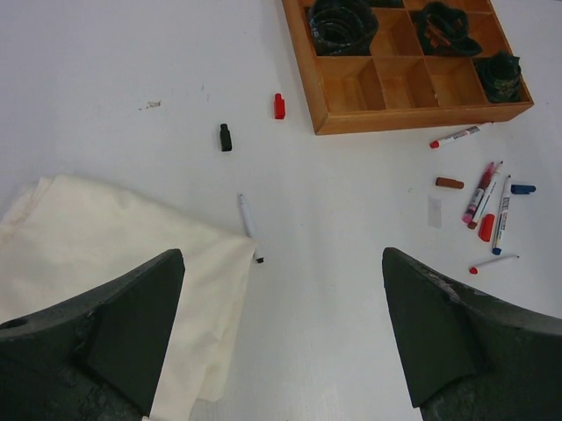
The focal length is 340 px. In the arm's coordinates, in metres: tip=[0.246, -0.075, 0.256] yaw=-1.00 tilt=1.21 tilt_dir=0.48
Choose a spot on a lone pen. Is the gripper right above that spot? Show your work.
Lone pen: at (250, 226)
Going straight down, the gripper lands at: (233, 294)
Offset right in the picture ≈ 0.018 m
Offset up in the picture ≈ 0.078 m
Picture right, in the arm's axes = (cos(yaw), sin(yaw)) = (cos(-1.00), sin(-1.00)) = (0.540, -0.841)
Picture up, in the arm's axes = (-sin(yaw), cos(yaw)) = (0.841, 0.540)
Move = offset right · picture right + offset up · picture up = 0.018 · (0.540, -0.841) + 0.078 · (0.841, 0.540) = (0.075, 0.027) m
Goal = tip + move = (0.246, -0.075) + (0.075, 0.027) = (0.321, -0.048) m
Length of the move = √(0.075² + 0.027²) = 0.080 m
Lined up (within 0.02 m)? 0.080 ≥ 0.02, so no
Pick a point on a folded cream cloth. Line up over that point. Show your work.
Folded cream cloth: at (106, 246)
Going straight down, the gripper lands at: (233, 294)
Offset right in the picture ≈ -0.129 m
Offset up in the picture ≈ 0.045 m
Picture right, in the arm's axes = (cos(yaw), sin(yaw)) = (cos(-1.00), sin(-1.00)) = (0.540, -0.841)
Picture up, in the arm's axes = (-sin(yaw), cos(yaw)) = (0.841, 0.540)
Move = offset right · picture right + offset up · picture up = -0.129 · (0.540, -0.841) + 0.045 · (0.841, 0.540) = (-0.032, 0.133) m
Goal = tip + move = (0.246, -0.075) + (-0.032, 0.133) = (0.214, 0.058) m
Length of the move = √((-0.032)² + 0.133²) = 0.137 m
Lined up already (within 0.02 m)? 0.137 ≥ 0.02, so no
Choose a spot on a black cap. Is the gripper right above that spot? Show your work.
Black cap: at (226, 137)
Going straight down, the gripper lands at: (233, 294)
Offset right in the picture ≈ -0.016 m
Offset up in the picture ≈ 0.186 m
Picture right, in the arm's axes = (cos(yaw), sin(yaw)) = (cos(-1.00), sin(-1.00)) = (0.540, -0.841)
Picture up, in the arm's axes = (-sin(yaw), cos(yaw)) = (0.841, 0.540)
Move = offset right · picture right + offset up · picture up = -0.016 · (0.540, -0.841) + 0.186 · (0.841, 0.540) = (0.148, 0.114) m
Goal = tip + move = (0.246, -0.075) + (0.148, 0.114) = (0.394, 0.039) m
Length of the move = √(0.148² + 0.114²) = 0.187 m
Lined up (within 0.02 m)? 0.187 ≥ 0.02, so no
